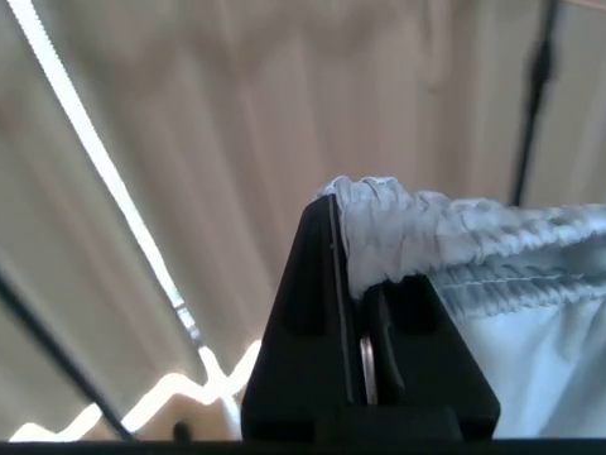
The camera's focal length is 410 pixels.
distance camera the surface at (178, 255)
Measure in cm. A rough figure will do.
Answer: The camera is 88cm from the surface at (178, 255).
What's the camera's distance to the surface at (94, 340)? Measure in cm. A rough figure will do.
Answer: The depth is 94cm.
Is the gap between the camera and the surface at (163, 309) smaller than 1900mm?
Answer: yes
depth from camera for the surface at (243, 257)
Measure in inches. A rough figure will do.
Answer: The surface at (243, 257) sits about 36in away.
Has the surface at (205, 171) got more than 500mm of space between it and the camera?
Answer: yes
